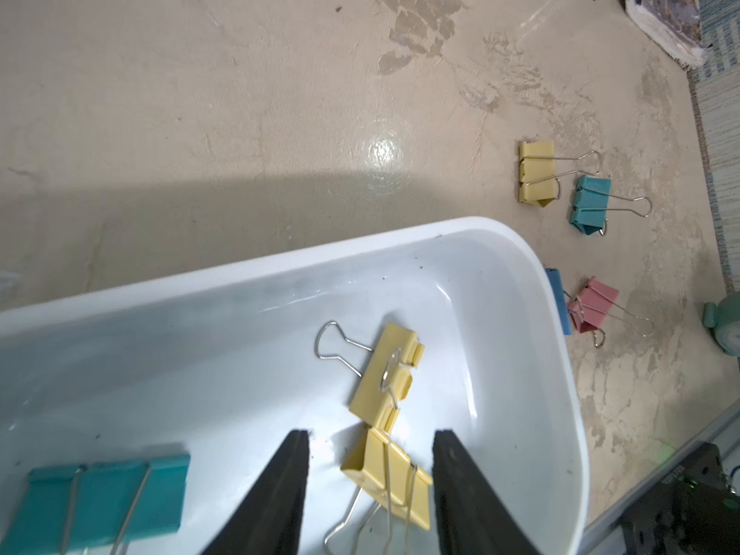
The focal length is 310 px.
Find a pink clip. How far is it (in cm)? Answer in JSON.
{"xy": [589, 305], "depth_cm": 28.9}
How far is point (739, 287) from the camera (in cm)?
47.9
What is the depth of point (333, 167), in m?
0.195
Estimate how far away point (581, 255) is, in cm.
30.4
